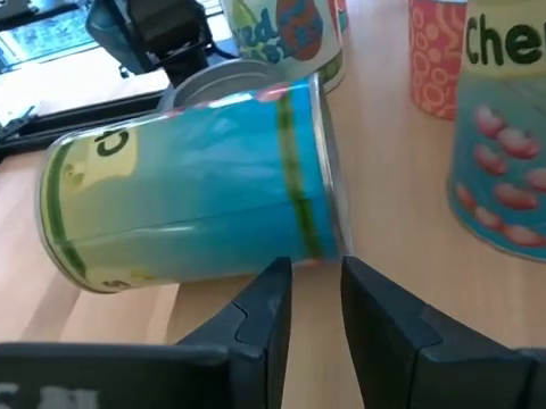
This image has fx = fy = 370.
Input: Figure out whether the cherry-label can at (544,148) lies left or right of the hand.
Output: right
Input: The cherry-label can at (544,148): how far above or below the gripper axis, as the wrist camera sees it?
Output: 0.036 metres up
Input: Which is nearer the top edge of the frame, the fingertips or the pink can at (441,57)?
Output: the pink can at (441,57)
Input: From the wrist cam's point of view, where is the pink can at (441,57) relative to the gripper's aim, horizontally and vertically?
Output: 0.063 metres right, then 0.063 metres up
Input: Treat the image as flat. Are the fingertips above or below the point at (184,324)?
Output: above
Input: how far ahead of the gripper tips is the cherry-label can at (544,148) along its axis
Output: 0.005 metres
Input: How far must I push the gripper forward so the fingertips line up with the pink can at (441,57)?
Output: 0.083 metres
